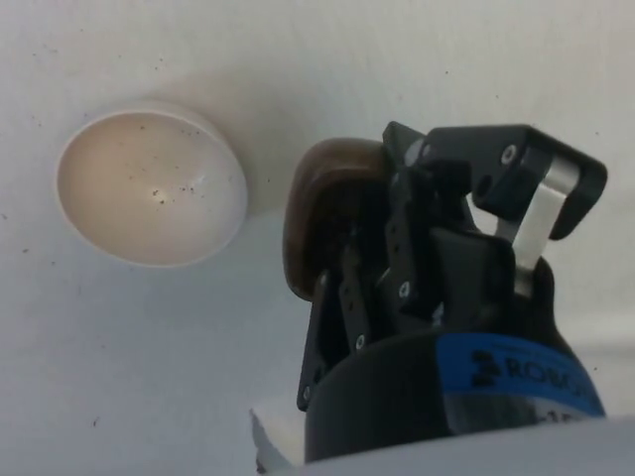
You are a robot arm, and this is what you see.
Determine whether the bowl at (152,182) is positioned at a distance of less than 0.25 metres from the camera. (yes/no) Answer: no
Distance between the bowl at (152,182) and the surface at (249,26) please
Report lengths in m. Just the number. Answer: 0.133
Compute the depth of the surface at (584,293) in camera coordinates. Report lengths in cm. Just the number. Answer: 55.2
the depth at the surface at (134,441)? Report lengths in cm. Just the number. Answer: 62.8
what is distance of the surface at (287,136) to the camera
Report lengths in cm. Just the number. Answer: 43.0
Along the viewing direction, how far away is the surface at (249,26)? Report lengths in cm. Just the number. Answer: 38.1
